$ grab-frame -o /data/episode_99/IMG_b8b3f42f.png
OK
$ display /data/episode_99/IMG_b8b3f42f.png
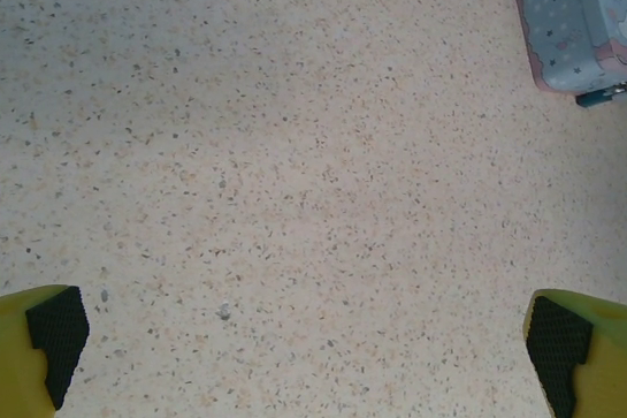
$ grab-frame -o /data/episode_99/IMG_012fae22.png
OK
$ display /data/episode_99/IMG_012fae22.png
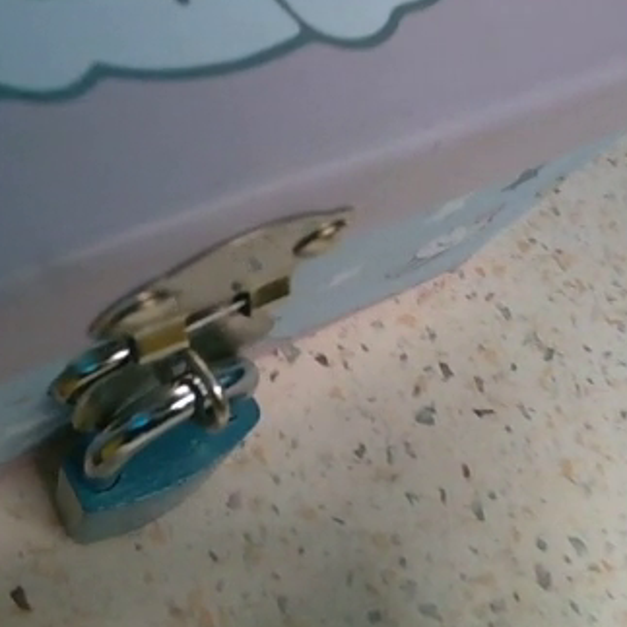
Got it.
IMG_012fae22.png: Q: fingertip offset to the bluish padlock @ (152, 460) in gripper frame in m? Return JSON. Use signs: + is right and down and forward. {"right_m": -0.017, "down_m": -0.019, "forward_m": 0.007}
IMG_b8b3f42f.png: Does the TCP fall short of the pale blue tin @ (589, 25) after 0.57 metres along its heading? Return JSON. {"value": false}
